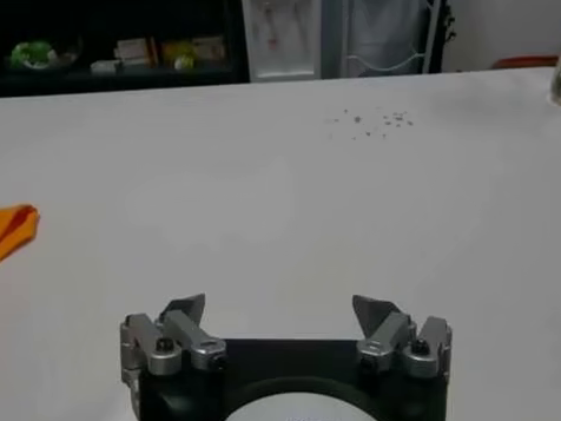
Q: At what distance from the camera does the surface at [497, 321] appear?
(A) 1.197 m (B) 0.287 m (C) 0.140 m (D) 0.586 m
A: B
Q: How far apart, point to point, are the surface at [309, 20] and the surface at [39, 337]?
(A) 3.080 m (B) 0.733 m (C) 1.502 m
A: C
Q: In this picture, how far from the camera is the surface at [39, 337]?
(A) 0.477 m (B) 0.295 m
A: B
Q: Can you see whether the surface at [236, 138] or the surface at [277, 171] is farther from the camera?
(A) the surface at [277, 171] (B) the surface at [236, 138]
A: B
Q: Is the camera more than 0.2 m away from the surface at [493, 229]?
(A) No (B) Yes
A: B
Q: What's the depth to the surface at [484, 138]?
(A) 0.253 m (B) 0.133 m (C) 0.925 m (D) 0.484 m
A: D
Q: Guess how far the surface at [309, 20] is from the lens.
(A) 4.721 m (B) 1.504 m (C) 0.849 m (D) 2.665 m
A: B
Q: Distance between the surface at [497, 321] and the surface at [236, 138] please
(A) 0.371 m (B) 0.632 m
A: A
